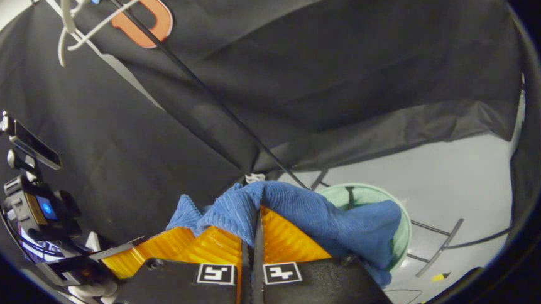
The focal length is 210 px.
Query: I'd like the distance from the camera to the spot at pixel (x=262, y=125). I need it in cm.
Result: The depth is 87.7 centimetres.
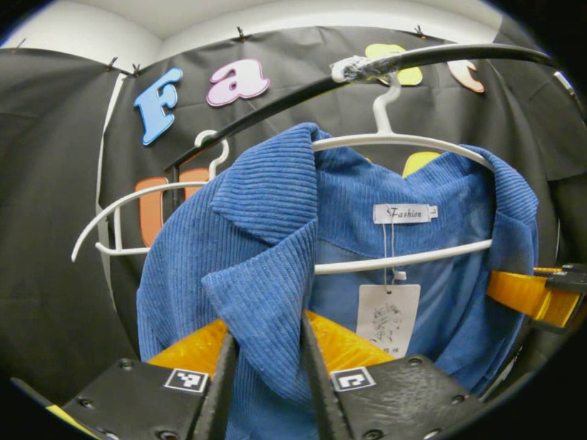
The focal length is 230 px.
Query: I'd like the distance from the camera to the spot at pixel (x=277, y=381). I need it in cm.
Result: The depth is 9.4 centimetres.
